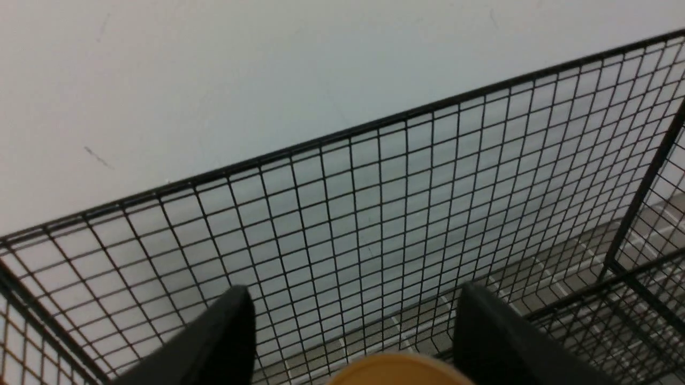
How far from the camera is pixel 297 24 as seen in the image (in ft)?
1.40

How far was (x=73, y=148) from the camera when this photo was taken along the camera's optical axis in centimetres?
41.2

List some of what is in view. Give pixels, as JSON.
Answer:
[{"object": "gold cap", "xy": [399, 371]}]

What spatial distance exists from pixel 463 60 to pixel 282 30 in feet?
0.65

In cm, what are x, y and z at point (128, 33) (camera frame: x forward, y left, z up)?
(38.3, 17.0, 13.0)

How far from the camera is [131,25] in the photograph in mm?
381

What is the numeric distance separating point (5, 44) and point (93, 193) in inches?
5.47

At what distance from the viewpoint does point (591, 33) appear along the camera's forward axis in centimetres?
55.2

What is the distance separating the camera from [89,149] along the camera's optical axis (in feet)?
1.37

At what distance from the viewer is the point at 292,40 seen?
434 millimetres

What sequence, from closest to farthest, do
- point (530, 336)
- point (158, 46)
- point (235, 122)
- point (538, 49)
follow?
point (530, 336) < point (158, 46) < point (235, 122) < point (538, 49)

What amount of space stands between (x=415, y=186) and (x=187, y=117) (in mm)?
284

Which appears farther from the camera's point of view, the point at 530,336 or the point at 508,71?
the point at 508,71

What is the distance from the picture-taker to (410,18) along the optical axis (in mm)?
464

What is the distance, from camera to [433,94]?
518mm

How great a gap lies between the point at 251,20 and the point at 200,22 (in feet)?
0.14

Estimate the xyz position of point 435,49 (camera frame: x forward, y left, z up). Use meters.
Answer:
(0.491, -0.093, 0.151)

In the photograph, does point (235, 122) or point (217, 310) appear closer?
point (217, 310)
